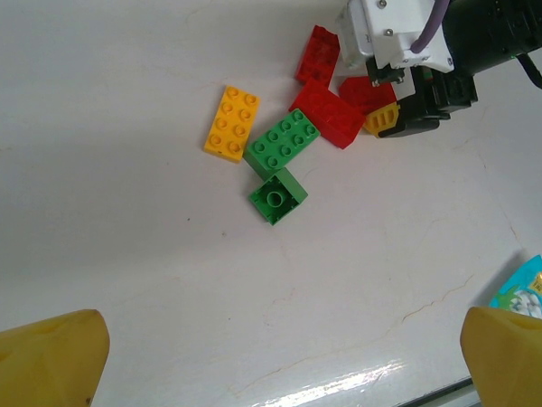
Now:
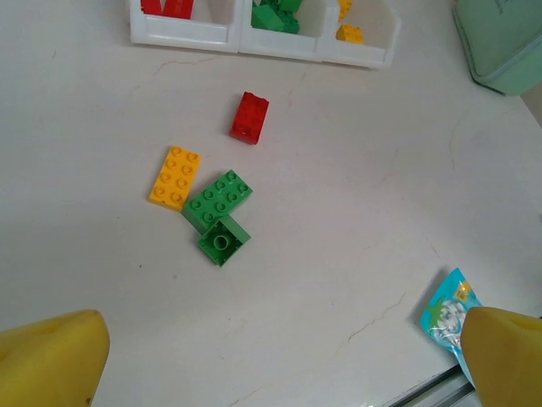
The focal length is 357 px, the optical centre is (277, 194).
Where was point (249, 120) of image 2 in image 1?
[319, 62]
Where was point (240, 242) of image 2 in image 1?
[296, 201]
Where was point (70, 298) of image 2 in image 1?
[115, 245]
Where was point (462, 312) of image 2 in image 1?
[536, 305]
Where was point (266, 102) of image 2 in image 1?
[339, 39]
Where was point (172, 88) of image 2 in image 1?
[232, 15]
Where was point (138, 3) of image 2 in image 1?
out of view
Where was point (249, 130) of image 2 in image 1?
[318, 74]
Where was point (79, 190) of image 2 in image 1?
[127, 129]
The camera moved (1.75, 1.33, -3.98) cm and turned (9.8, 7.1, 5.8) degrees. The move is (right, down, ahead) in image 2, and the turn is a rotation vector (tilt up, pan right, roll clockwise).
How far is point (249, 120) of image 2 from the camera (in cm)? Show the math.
Same point in image 1: (319, 62)
Lens distortion: small
Corrected for the turn = (319, 62) rotated by (-9.8, -7.1, -5.8) degrees = (264, 127)
Disparity in x = 264 - 249 = 15 px
Pixels from centre = 264 - 277 = -13 px
Depth = (focal length × move right - pixels from centre × move ahead) / disparity = (357 × 1.75 - (-13) × (-3.98)) / 15 = (624.75 - 51.74) / 15 = 573.01 / 15 = 38.2 cm
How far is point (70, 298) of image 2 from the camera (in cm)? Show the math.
Same point in image 1: (115, 245)
Lens distortion: small
Corrected for the turn = (115, 245) rotated by (-9.8, -7.1, -5.8) degrees = (59, 336)
Disparity in y = 336 - 298 = 38 px
Pixels from centre = 336 - 194 = 142 px
Depth = (focal length × move down - pixels from centre × move ahead) / disparity = (357 × 1.33 - 142 × (-3.98)) / 38 = (474.81 - (-565.16)) / 38 = 1039.97 / 38 = 27.4 cm
